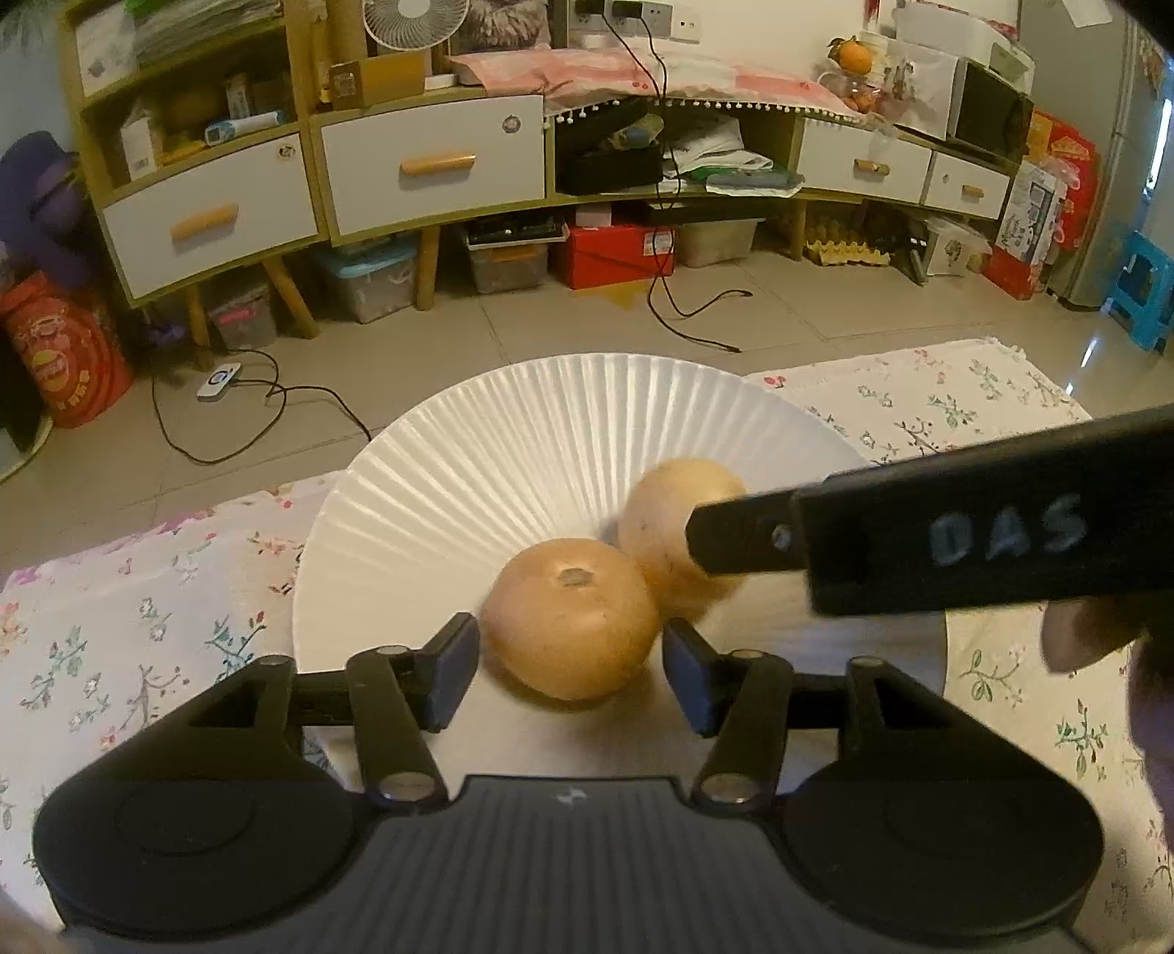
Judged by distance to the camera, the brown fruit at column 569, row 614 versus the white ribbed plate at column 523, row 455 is closer.
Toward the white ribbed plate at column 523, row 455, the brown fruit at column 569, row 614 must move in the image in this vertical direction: up.
